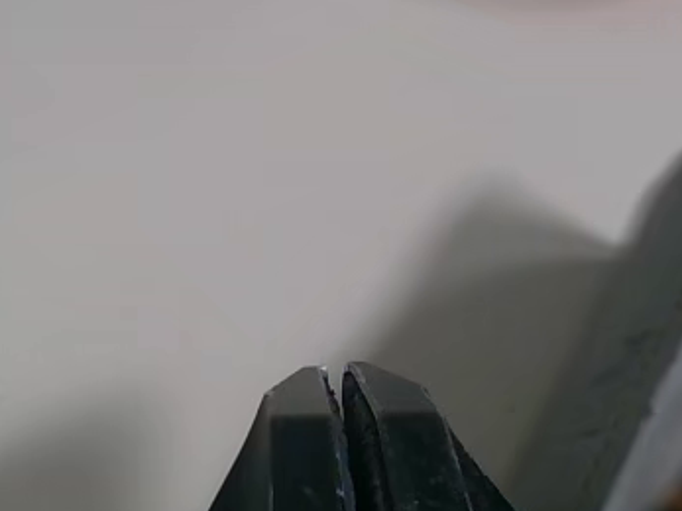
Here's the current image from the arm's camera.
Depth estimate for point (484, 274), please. Approximately 0.175 m.
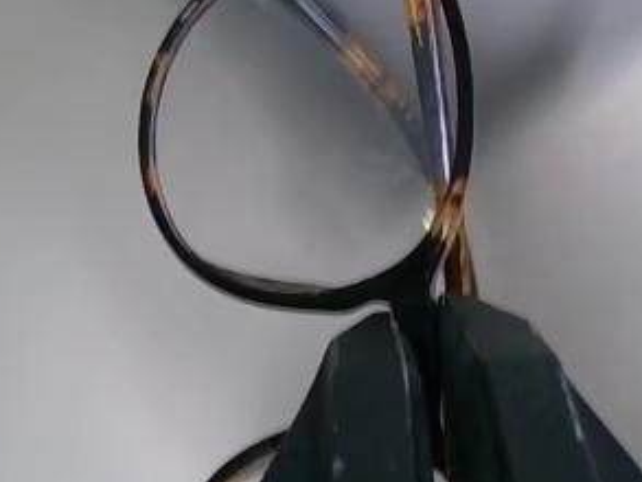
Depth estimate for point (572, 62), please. Approximately 0.226 m.
